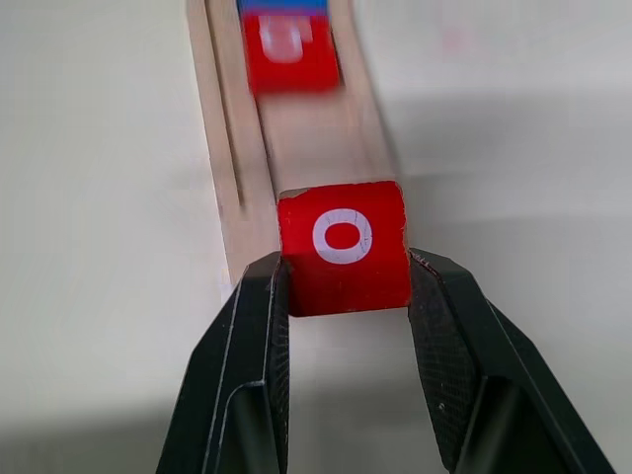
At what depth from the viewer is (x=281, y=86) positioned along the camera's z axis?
5.45 inches

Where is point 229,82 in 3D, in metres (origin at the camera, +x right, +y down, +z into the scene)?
(-0.030, -0.057, 0.142)

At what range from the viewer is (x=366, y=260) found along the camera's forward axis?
0.093 m

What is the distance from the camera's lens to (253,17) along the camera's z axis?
0.470 feet

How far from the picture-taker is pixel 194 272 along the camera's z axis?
5.14 inches

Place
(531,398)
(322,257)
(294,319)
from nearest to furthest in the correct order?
(531,398) < (322,257) < (294,319)

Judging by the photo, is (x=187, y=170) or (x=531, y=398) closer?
(x=531, y=398)

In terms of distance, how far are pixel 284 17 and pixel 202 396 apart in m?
0.136

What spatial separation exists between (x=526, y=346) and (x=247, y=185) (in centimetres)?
9.9

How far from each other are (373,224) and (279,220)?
0.075 feet

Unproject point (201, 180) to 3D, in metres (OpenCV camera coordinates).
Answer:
(-0.039, -0.020, 0.138)

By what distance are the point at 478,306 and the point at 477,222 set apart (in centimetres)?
7.9

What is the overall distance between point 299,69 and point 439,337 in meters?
0.106

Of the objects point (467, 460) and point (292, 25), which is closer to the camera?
point (467, 460)

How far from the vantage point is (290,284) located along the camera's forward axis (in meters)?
0.095

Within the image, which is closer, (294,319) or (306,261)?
(306,261)

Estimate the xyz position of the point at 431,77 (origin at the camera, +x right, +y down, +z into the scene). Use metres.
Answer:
(0.048, -0.064, 0.155)

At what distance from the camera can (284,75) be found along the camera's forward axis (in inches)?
5.41

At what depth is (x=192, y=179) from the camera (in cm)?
13.8

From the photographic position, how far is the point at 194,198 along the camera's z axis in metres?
0.136

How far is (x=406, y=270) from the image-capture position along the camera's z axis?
9.3 cm

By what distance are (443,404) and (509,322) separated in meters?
0.020

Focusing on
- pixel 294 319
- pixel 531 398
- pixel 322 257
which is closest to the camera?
pixel 531 398
